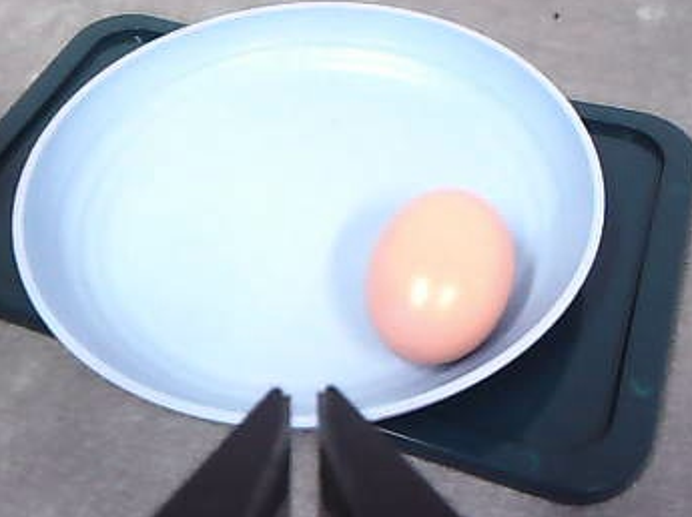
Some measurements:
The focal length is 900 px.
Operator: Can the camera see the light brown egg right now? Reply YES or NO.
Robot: YES
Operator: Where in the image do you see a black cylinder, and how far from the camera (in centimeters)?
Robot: no black cylinder visible
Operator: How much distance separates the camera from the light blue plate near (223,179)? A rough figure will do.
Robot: 34 centimetres
